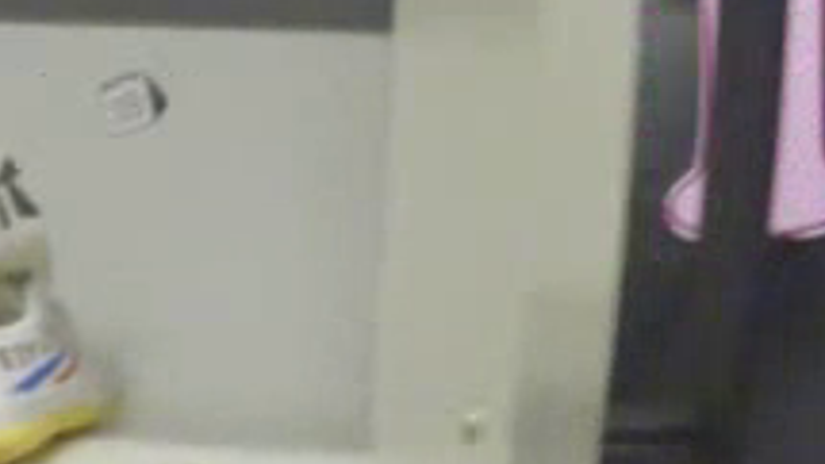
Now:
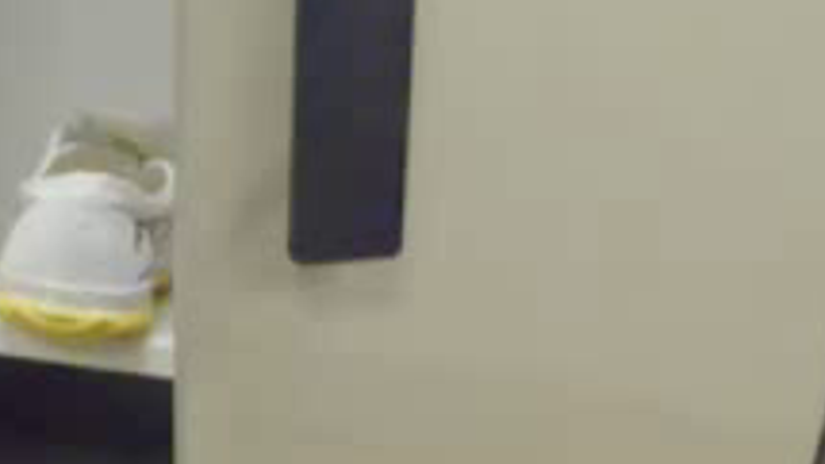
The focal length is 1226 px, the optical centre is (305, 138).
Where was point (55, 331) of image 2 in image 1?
out of view
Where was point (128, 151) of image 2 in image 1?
out of view
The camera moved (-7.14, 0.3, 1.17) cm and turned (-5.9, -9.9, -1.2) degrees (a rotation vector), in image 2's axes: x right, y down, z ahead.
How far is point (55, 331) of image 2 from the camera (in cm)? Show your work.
Match in image 1: out of view, so can't triangulate
Depth by eye ~ 44.0 cm
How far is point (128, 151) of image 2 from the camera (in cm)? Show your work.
Match in image 1: out of view, so can't triangulate
Depth by eye ~ 48.7 cm
